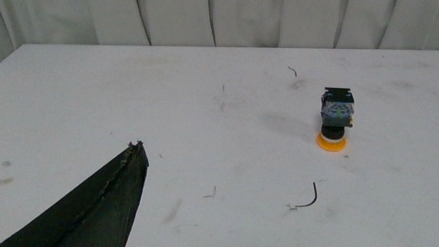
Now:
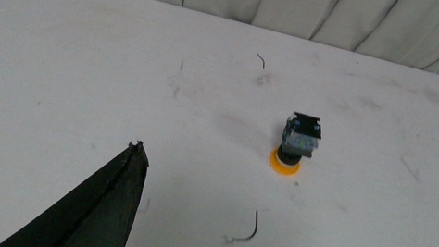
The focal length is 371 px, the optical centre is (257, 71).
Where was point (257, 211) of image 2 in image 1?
[313, 182]
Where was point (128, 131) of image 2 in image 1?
[188, 140]
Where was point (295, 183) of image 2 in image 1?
[345, 156]
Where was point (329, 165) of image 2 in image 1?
[374, 138]
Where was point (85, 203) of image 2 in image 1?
on the gripper
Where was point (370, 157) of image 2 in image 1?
[414, 126]
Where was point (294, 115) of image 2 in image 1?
[326, 90]
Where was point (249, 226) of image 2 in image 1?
[309, 194]
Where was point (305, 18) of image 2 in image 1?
[322, 26]
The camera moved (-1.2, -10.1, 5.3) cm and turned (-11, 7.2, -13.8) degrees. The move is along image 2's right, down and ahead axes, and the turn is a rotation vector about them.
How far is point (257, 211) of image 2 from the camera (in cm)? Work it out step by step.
Same point in image 1: (313, 182)
Lens distortion: small
With the camera's turn undone = (313, 182) rotated by (11, -7.2, 13.8) degrees = (247, 112)
Shift in y = 112 - 211 = -99 px
Pixels from centre = 112 - 71 = 41 px
Depth = (focal length * move down - pixels from centre * move ahead) / shift = (371 * (-10.1) - 41 * 5.3) / (-99) = (-3747.1 - 217.3) / (-99) = -3964.4 / (-99) = 40.0 cm
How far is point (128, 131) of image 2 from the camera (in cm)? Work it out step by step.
Same point in image 1: (188, 140)
Lens distortion: small
With the camera's turn undone = (188, 140) rotated by (11, -7.2, 13.8) degrees = (134, 45)
Shift in y = 45 - 131 = -86 px
Pixels from centre = 45 - 71 = -26 px
Depth = (focal length * move down - pixels from centre * move ahead) / shift = (371 * (-10.1) - (-26) * 5.3) / (-86) = (-3747.1 - (-137.8)) / (-86) = -3609.3 / (-86) = 42.0 cm
